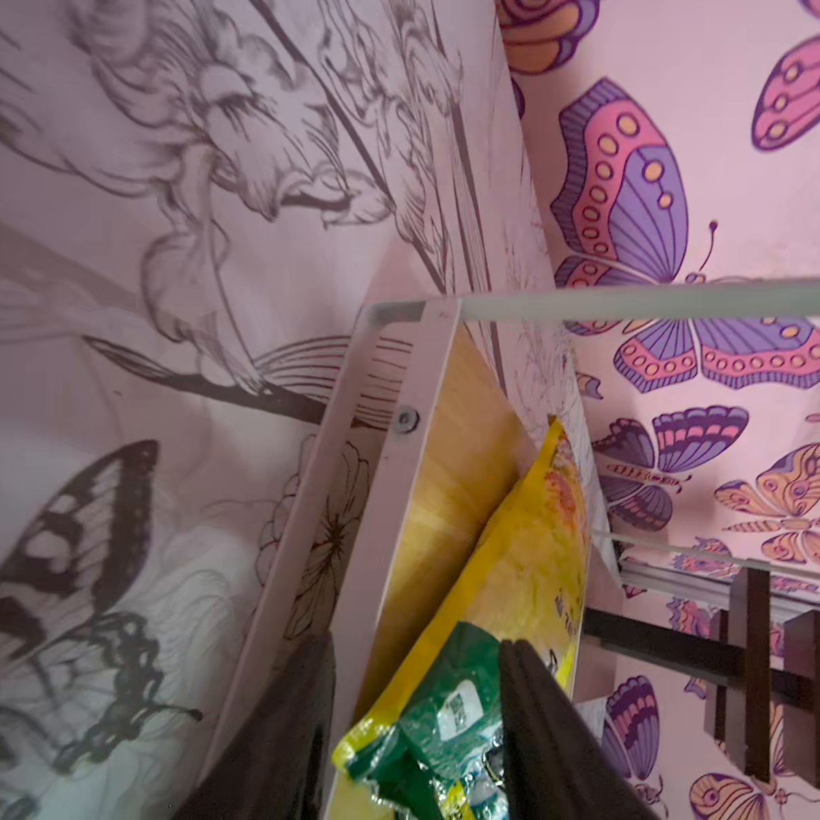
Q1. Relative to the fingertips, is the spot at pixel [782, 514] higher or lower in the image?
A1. higher

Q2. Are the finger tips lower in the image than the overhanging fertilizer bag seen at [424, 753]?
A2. no

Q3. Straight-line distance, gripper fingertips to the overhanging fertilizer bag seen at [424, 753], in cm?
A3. around 2.6 cm

